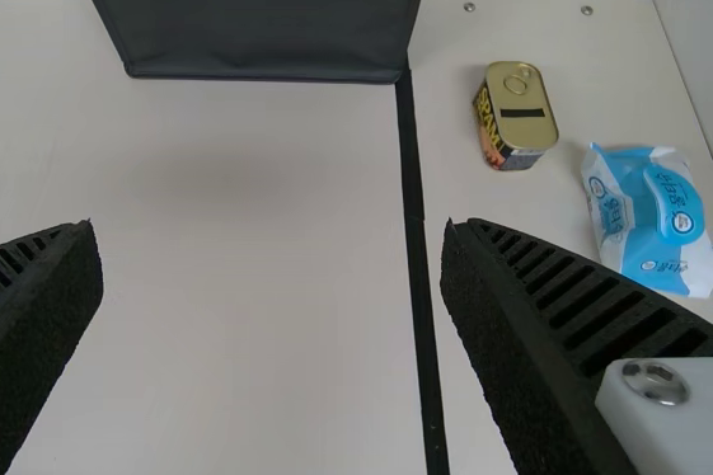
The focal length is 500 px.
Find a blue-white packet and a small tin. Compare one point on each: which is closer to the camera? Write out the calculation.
Blue-white packet: at (646, 208), depth ≈ 41.5 cm
Small tin: at (514, 111), depth ≈ 47.1 cm
Depths: 41.5 < 47.1
Answer: blue-white packet
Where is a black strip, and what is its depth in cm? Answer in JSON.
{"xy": [437, 462], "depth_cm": 38.7}
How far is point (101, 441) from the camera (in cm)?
39.0
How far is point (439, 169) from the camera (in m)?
0.50
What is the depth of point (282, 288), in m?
0.44
